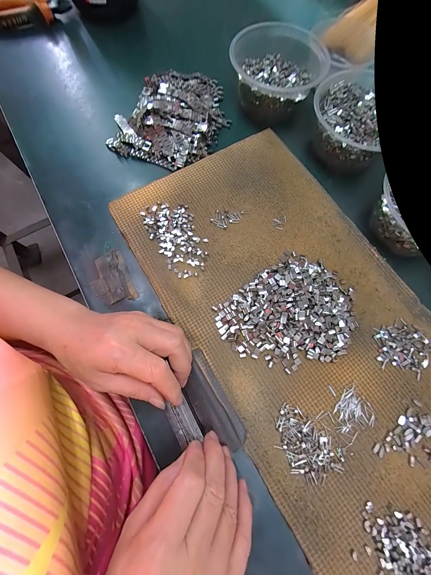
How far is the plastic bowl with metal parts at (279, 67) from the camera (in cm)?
34.2
